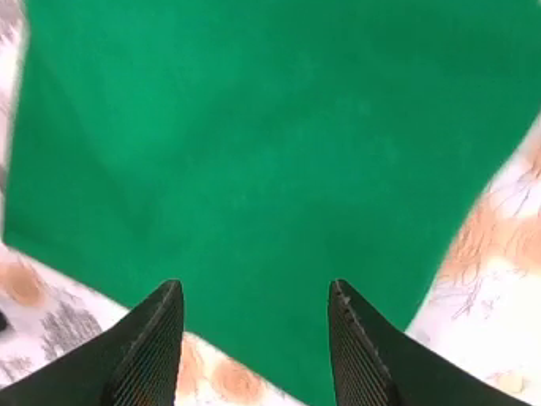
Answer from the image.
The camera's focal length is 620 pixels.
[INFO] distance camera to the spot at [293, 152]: 10.9 in
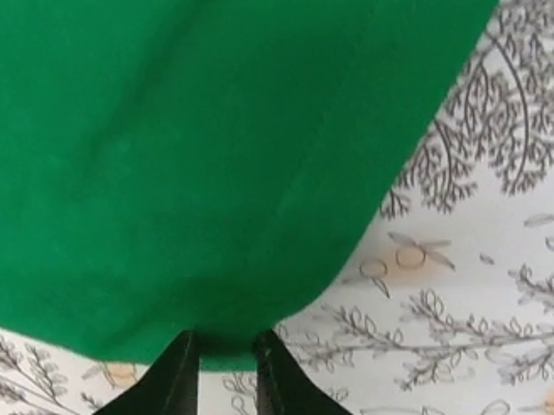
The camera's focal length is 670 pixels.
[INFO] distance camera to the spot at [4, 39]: 5.3 in
